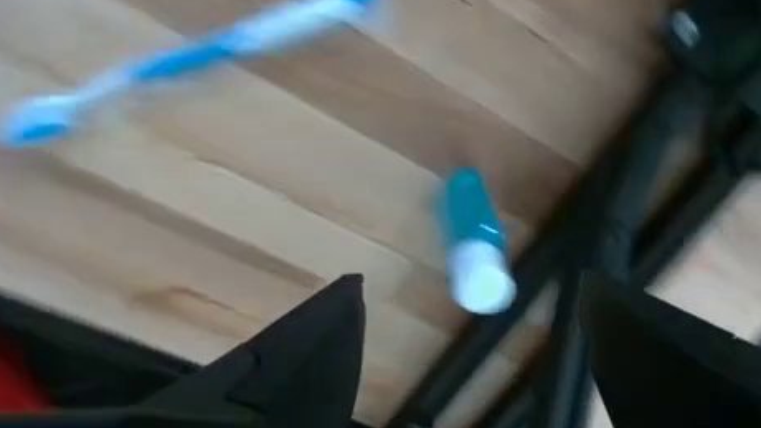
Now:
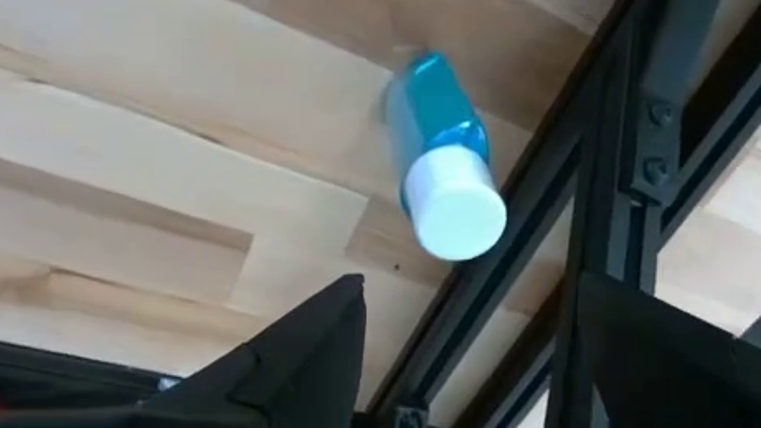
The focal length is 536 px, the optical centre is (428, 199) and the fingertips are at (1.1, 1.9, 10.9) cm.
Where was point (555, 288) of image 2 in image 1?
[542, 345]
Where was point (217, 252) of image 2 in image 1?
[295, 288]
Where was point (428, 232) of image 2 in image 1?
[458, 292]
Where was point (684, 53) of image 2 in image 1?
[636, 195]
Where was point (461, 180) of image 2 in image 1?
[484, 265]
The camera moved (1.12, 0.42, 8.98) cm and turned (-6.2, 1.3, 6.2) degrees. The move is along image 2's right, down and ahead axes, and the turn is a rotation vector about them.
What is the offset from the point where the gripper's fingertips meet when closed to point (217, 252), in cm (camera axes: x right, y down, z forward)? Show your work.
Same point in image 1: (295, 288)
Lens distortion: small
With the camera's turn undone = (295, 288) rotated by (6.2, -1.3, -6.2) degrees = (291, 244)
Disparity in x = 291 - 217 = 74 px
Pixels from centre = 291 - 428 = -137 px
Depth = (focal length * move right - pixels from centre * move ahead) / disparity = (536 * 1.12 - (-137) * 8.98) / 74 = (600.32 - (-1230.26)) / 74 = 1830.58 / 74 = 24.7 cm
Right of the camera = (x - centre x) * depth / focal length = (217 - 428) * 24.7 / 536 = -9.7 cm
Down from the camera = (y - centre y) * depth / focal length = (252 - 199) * 24.7 / 536 = 2.4 cm
From the fingertips = (right, down, depth) - fingertips = (-9.7, 2.4, 24.7) - (1.1, 1.9, 10.9) = (-10.8, 0.5, 13.8) cm
If I closed now, would that point be between the fingertips? no
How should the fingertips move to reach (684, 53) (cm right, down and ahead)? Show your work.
Same point in image 1: (636, 195)
Lens distortion: small
With the camera's turn undone = (636, 195) rotated by (6.2, -1.3, -6.2) degrees = (619, 115)
Disparity in x = 619 - 684 = -65 px
Pixels from centre = 619 - 428 = 191 px
Depth = (focal length * move right - pixels from centre * move ahead) / disparity = (536 * 1.12 - 191 * 8.98) / (-65) = (600.32 - 1715.18) / (-65) = -1114.86 / (-65) = 17.2 cm
Right of the camera = (x - centre x) * depth / focal length = (684 - 428) * 17.2 / 536 = 8.2 cm
Down from the camera = (y - centre y) * depth / focal length = (53 - 199) * 17.2 / 536 = -4.7 cm
From the fingertips = (right, down, depth) - fingertips = (8.2, -4.7, 17.2) - (1.1, 1.9, 10.9) = (7.1, -6.6, 6.3) cm
If I closed now, would that point be between the fingertips? no
